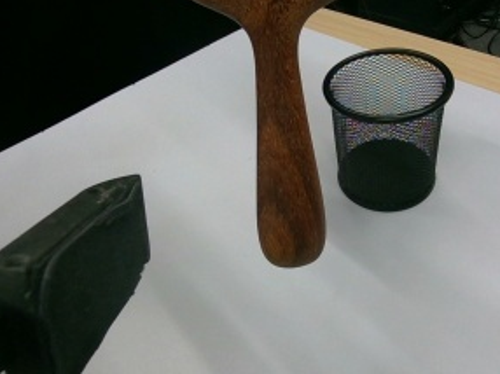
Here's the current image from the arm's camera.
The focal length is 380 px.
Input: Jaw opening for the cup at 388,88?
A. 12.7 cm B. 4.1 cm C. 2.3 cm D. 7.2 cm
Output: D
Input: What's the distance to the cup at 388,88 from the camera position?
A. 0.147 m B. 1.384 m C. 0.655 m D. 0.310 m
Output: D
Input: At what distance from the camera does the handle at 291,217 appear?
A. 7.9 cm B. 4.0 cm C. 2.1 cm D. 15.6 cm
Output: D
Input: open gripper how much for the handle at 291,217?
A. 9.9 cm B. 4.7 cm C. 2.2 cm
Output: C
